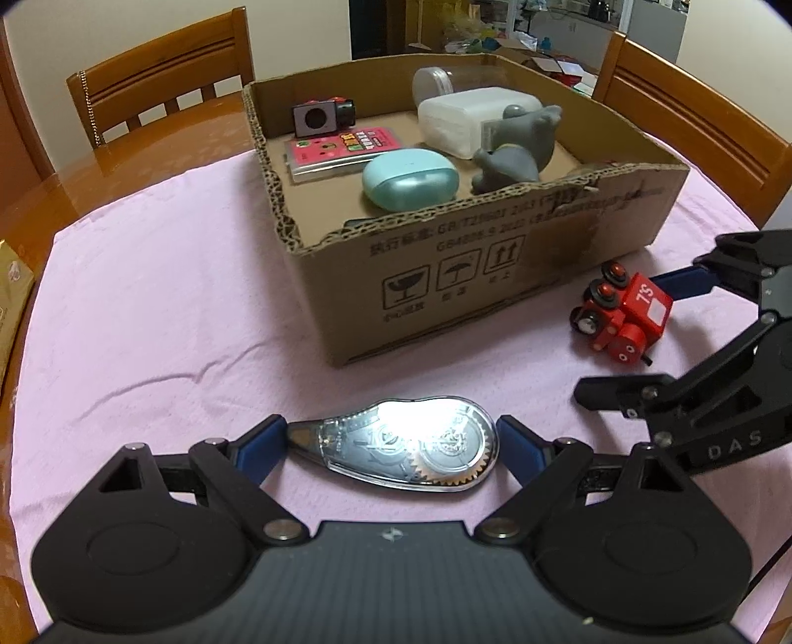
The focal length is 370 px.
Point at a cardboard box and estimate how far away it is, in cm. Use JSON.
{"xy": [495, 258], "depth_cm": 15.3}
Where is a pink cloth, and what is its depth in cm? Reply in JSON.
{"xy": [164, 307], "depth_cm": 19.2}
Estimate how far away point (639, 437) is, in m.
0.15
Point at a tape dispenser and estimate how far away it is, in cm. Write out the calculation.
Pixel: (396, 448)
Endpoints: (394, 399), (394, 489)
Size in the image = 489 - 399 = 90 px
Physical size ~ 3.6 cm
Distance = focal length * physical size / size in the image = 370 * 3.6 / 90 = 14.8 cm
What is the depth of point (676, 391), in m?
0.10
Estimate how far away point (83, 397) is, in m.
0.16
